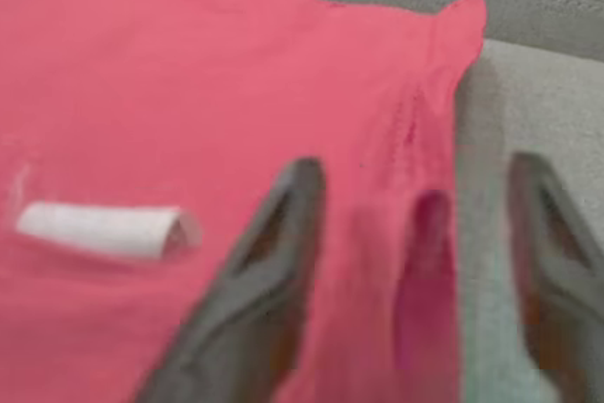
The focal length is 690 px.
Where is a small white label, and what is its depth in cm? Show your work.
Location: (103, 232)
Endpoints: (15, 227), (198, 235)
Size in the image = √((198 − 15)² + (235 − 227)²) = 183 px
Physical size ≈ 3.8 cm
Depth = focal length × physical size ÷ size in the image = 690 × 3.8 ÷ 183 = 14.3 cm
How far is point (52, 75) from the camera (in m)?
0.196
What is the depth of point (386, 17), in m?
0.250
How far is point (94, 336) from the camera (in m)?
0.124
